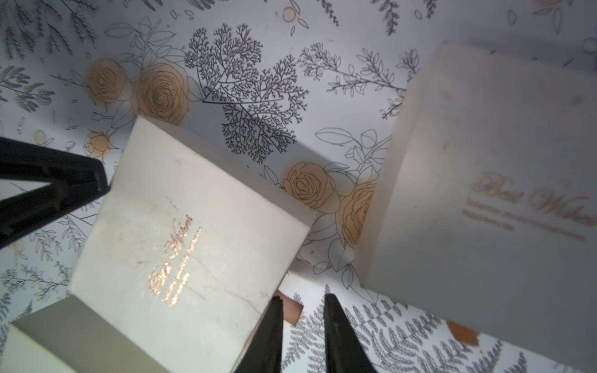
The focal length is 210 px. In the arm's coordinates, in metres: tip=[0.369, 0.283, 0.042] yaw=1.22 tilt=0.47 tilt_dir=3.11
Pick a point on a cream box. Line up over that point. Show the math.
Cream box: at (477, 242)
Where the gripper would land: (309, 280)
Offset right in the image ≈ 0.066 m
Offset up in the image ≈ 0.033 m
Image right, in the arm's axes = (cos(yaw), sin(yaw)) = (cos(1.22), sin(1.22)) = (0.344, 0.939)
Image up, in the arm's axes = (-sin(yaw), cos(yaw)) = (-0.939, 0.344)
Move = offset right · image right + offset up · image up = 0.066 · (0.344, 0.939) + 0.033 · (-0.939, 0.344) = (-0.008, 0.073) m
Target = tip + move = (0.369, 0.283) + (-0.008, 0.073) = (0.361, 0.356) m
Distance to move = √((-0.008)² + 0.073²) = 0.073 m
Lined up already (within 0.02 m)? 0.073 ≥ 0.02, so no
